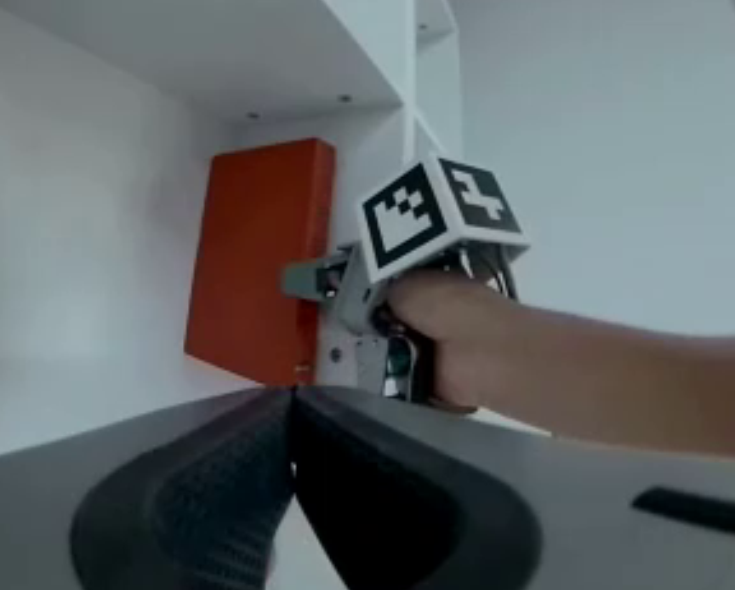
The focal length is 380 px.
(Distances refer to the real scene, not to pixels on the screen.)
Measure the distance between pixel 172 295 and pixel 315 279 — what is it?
21.5 centimetres

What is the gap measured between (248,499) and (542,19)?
122.0cm

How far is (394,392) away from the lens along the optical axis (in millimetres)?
255

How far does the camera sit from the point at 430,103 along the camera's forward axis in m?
0.652

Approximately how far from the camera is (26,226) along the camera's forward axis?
0.810 ft

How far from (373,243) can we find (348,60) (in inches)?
7.04

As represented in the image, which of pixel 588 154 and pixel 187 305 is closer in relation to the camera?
pixel 187 305

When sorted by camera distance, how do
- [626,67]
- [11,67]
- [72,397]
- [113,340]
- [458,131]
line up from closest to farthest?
[11,67]
[72,397]
[113,340]
[458,131]
[626,67]

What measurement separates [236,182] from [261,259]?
0.102 m

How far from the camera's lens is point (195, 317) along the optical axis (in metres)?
0.422

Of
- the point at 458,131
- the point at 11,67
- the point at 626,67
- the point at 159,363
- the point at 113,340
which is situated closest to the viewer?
the point at 11,67

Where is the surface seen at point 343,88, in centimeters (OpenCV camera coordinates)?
(-1.9, -20.3, 34.4)

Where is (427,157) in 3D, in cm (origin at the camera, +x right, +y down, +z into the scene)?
(3.8, -8.2, 22.6)

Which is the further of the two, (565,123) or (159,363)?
(565,123)

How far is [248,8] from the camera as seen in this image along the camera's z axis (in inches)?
8.71

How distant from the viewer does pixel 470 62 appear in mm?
945

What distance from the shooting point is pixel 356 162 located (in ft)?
1.303

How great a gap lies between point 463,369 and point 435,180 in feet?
0.371

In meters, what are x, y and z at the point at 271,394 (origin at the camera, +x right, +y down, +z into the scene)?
(-0.026, 0.028, 0.105)

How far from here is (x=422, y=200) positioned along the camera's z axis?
22.3 centimetres

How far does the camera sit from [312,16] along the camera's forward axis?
23.4cm

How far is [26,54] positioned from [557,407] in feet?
1.535

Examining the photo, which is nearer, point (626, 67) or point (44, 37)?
point (44, 37)
